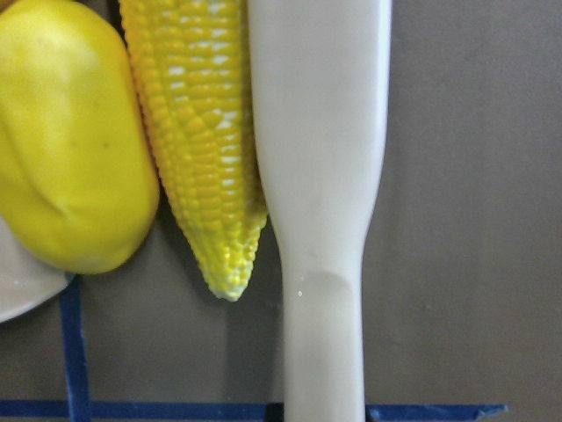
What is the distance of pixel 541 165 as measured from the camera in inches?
7.00

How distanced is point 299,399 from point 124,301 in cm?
9.6

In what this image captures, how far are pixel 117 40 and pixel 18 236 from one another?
77 mm

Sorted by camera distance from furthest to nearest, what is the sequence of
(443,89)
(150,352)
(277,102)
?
(150,352) > (443,89) > (277,102)

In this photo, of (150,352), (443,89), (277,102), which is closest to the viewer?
(277,102)

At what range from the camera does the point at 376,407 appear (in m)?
0.20

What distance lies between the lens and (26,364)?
187 millimetres

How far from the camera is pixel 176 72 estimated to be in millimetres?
123

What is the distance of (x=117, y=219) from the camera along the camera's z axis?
142 millimetres

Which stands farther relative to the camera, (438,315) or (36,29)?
(438,315)

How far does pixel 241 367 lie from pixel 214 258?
0.07m

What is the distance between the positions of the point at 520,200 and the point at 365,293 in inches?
3.17

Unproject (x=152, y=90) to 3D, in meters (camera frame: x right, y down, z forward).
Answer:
(-0.041, -0.038, 0.128)

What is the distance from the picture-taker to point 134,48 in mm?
128

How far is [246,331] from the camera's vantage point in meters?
0.19

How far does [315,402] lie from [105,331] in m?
0.11

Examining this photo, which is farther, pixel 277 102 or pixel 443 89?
pixel 443 89

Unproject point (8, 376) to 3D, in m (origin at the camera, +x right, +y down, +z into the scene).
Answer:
(-0.127, 0.078, 0.188)

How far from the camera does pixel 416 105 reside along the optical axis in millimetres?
169

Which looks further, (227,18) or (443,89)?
(443,89)

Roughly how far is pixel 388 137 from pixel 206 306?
0.11 meters

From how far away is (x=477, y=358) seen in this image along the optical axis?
199 millimetres

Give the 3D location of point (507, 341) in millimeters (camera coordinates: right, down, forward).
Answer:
(110, 64, 198)
